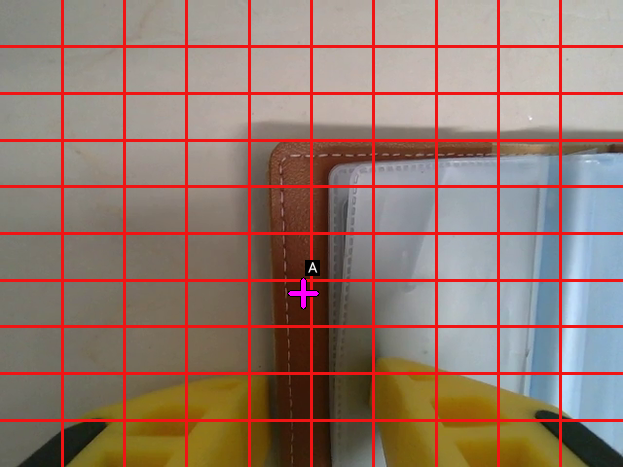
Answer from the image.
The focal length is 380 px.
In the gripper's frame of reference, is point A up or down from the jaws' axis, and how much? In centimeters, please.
Up by 2.3 centimetres.
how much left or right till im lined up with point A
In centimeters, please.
Left by 0.3 centimetres.
